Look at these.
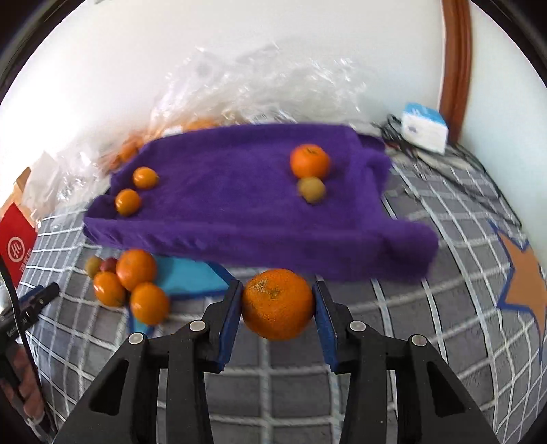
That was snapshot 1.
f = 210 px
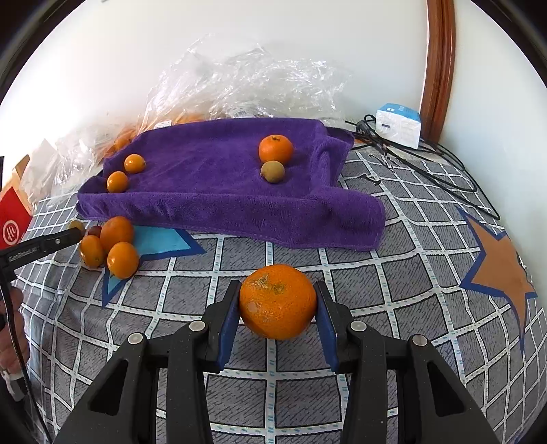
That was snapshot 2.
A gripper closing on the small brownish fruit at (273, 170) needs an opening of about 2.6 centimetres.
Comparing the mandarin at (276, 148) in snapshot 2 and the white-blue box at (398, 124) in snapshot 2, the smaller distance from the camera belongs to the mandarin.
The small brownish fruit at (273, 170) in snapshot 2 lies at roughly 21.3 centimetres from the camera.
